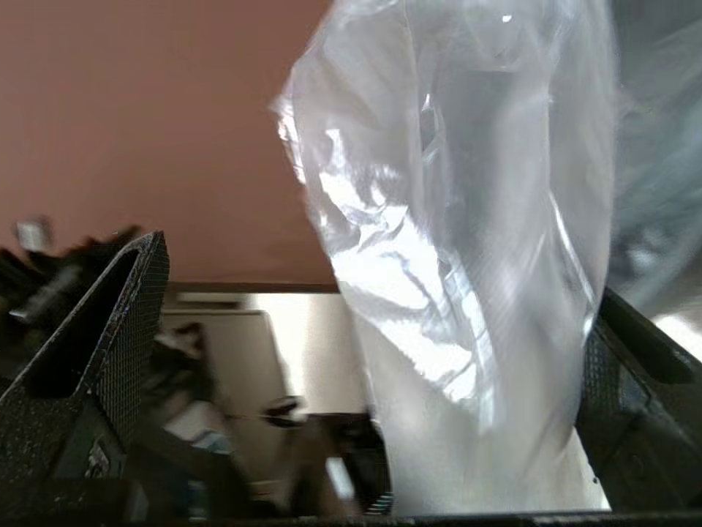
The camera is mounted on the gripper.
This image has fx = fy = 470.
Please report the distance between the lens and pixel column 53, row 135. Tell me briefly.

Pixel column 53, row 135 appears at a camera distance of 74.5 centimeters.

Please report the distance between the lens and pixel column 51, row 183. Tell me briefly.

Pixel column 51, row 183 appears at a camera distance of 77.6 centimeters.

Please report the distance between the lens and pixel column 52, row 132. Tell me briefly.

Pixel column 52, row 132 appears at a camera distance of 74.3 centimeters.

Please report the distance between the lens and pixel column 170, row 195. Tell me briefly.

Pixel column 170, row 195 appears at a camera distance of 86.2 centimeters.

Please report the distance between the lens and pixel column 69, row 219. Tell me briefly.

Pixel column 69, row 219 appears at a camera distance of 81.4 centimeters.

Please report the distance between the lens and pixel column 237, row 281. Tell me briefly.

Pixel column 237, row 281 appears at a camera distance of 99.4 centimeters.

